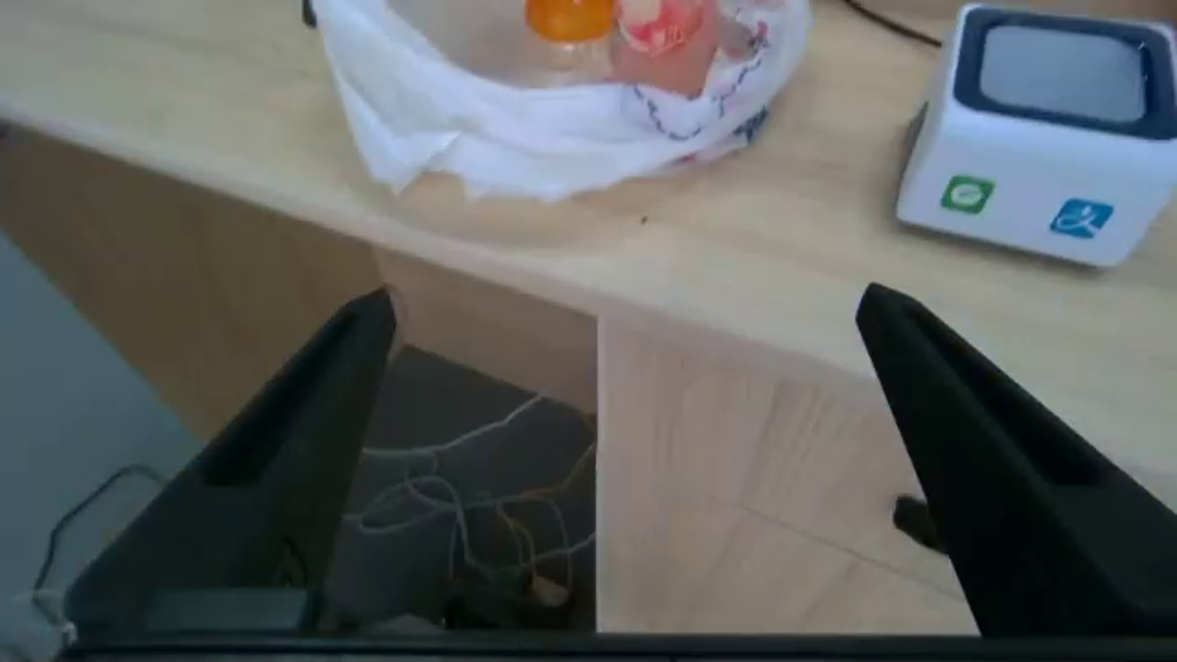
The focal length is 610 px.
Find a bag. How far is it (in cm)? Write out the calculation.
Pixel: (545, 144)
Edges: (342, 100), (769, 100)
Span in the image = 769 - 342 = 427 px
Physical span ~ 22.9 cm
Distance from the camera = focal length * physical span / span in the image = 610 * 22.9 / 427 = 32.7 cm
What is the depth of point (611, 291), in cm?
29.2
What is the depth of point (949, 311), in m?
0.279
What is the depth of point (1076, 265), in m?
0.294
